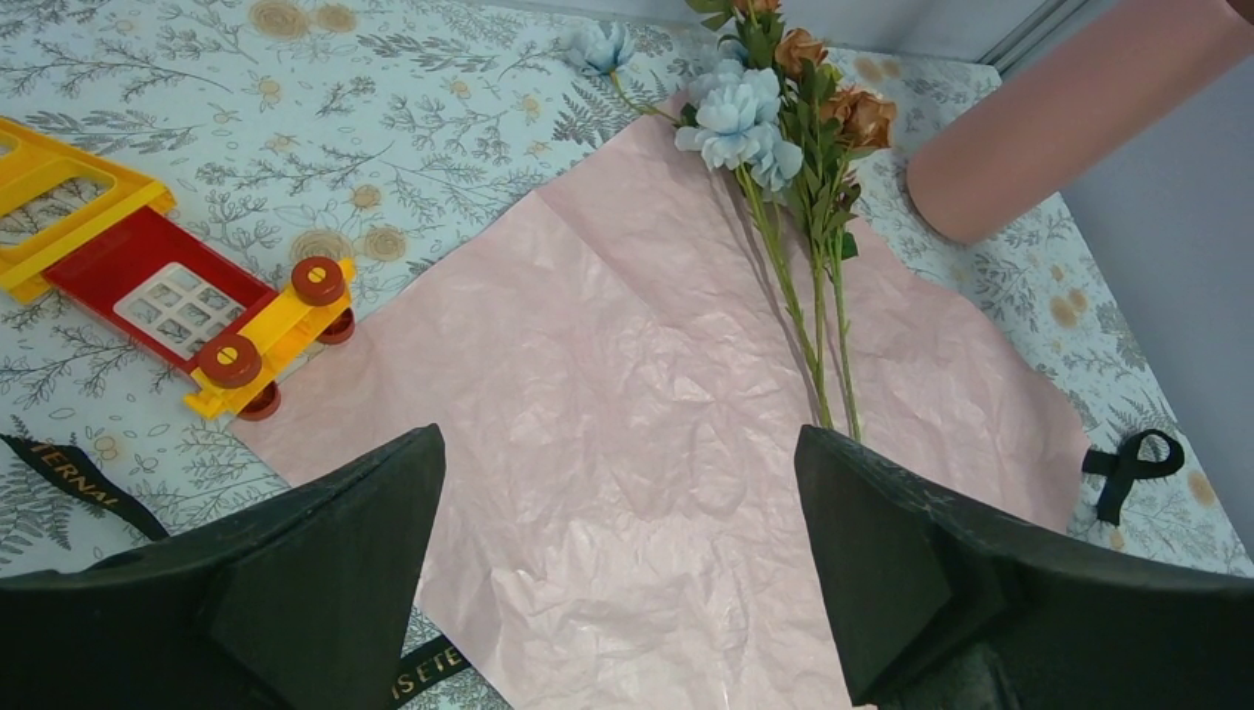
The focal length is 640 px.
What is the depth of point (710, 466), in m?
0.469
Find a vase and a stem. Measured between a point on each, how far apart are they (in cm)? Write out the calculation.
Vase: at (1160, 45), depth ≈ 47.5 cm
Stem: at (642, 110), depth ≈ 58.1 cm
Gap across the image ≈ 38.9 cm
Depth gap = 58.1 - 47.5 = 10.6 cm
Total distance = √(gap across the image² + depth gap²) = √(38.9² + 10.6²) = 40.3 cm
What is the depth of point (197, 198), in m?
0.406
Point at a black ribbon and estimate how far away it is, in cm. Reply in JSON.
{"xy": [1126, 469], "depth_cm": 64.4}
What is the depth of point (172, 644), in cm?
6.1
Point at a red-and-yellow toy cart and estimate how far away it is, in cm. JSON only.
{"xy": [163, 314], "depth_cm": 37.1}
